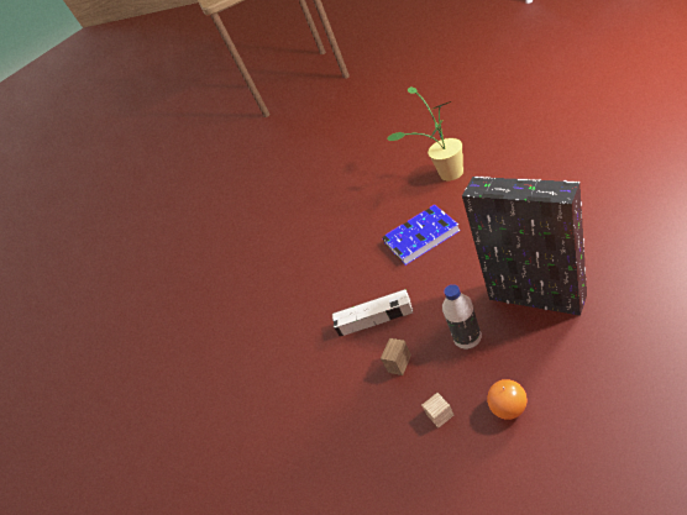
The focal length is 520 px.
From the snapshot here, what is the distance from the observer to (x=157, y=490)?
1111mm

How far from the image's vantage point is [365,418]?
41.05 inches

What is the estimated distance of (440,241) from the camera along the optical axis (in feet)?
4.336

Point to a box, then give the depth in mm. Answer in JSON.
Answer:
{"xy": [372, 313], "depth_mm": 1186}

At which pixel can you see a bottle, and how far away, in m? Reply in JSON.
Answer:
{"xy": [461, 318], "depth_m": 0.999}

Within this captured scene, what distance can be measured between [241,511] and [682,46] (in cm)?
179.0

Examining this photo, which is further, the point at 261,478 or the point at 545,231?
the point at 261,478

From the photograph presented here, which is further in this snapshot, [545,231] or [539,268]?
[539,268]

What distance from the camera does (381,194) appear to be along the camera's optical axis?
1567 mm

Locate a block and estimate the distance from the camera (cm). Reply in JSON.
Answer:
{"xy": [396, 356], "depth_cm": 105.5}

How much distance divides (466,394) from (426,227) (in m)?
0.497

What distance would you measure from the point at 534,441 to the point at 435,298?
410 mm

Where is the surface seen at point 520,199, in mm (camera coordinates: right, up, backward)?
(308, 101, -877)

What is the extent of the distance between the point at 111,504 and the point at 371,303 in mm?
691

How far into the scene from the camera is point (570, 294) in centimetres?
98.6

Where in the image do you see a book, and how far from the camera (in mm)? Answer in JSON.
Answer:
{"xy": [420, 234], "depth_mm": 1339}

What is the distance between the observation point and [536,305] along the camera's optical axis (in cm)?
106.4

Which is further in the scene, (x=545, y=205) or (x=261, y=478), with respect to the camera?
(x=261, y=478)

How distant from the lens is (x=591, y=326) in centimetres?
99.1

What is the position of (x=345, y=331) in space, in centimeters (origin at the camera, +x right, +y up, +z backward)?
(0.6, -17.3, -121.2)

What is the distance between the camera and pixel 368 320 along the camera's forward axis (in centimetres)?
119.4
